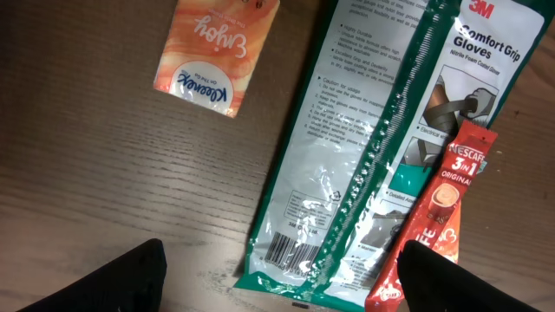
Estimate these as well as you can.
How far do I need to slide sideways to line up with the teal packet at column 338, row 198? Tell me briefly.
About 43 millimetres to the right.
If the gripper moves 40 millimetres in the direction it points, is it still short of the teal packet at column 338, row 198, or not? (yes/no)
Yes
